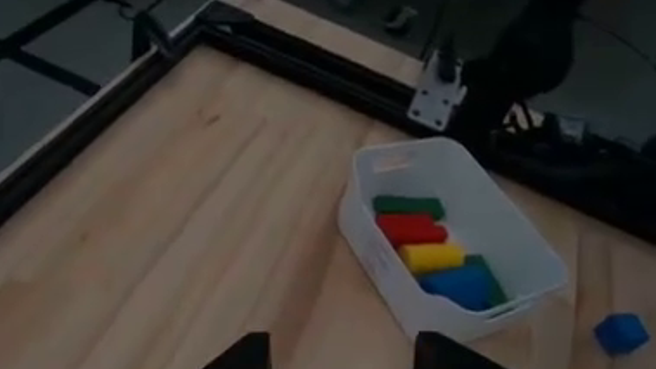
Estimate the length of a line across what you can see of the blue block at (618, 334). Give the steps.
Physical size ≈ 4.2 cm
Edges: (601, 346), (639, 322)
Apparent size = √((639 - 601)² + (346 - 322)²) = 45 px
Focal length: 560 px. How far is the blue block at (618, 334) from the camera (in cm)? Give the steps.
Depth = focal length · physical size / apparent size = 560 · 4.2 / 45 = 52.3 cm
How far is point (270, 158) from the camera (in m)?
0.626
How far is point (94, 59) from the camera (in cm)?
207.5
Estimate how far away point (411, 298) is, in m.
0.489
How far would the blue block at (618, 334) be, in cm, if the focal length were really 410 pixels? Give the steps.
Depth = focal length · physical size / apparent size = 410 · 4.2 / 45 = 38.3 cm
